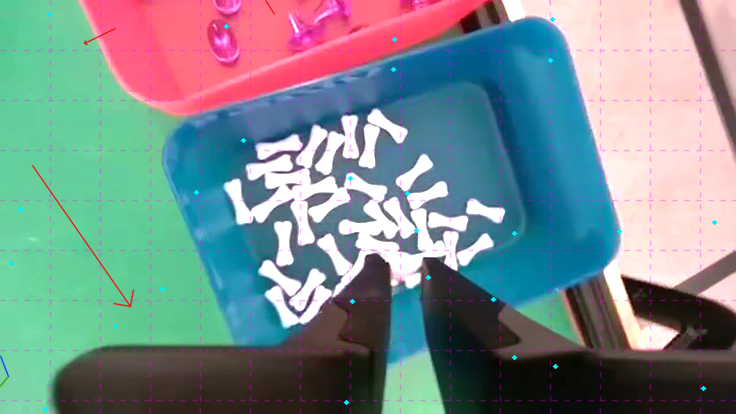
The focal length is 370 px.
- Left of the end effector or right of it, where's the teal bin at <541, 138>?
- Right, that's it.
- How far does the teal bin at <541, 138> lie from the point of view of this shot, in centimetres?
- It's roughly 20.5 centimeters from the lens.
